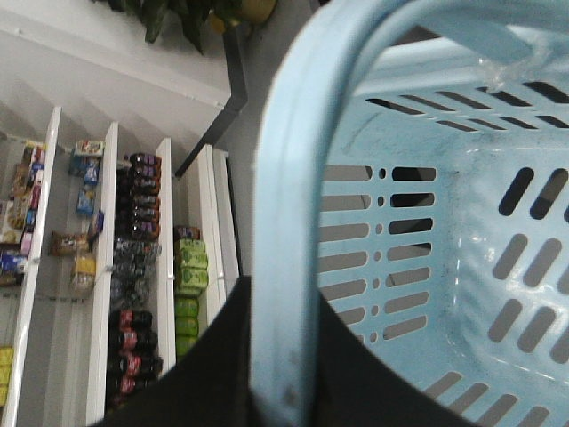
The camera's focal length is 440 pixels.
In this image, is the surface at (421,318) over 20 centimeters away from the camera? Write 1 for yes and 0 for no. 1
Pick the nearer of the surface at (154,299) and the surface at (268,382). The surface at (268,382) is closer.
So how far away from us is the surface at (398,251) in this picture? 29.8 centimeters from the camera.
Taking 100 centimeters as the threshold, is the surface at (138,175) beyond it from the camera? Write 1 for yes and 0 for no. 1
How far is the surface at (310,252) from where the picture was taken? 8.2 centimeters, roughly.
What depth would a depth sensor at the camera report for the surface at (337,202)? 28.9 centimeters or so.
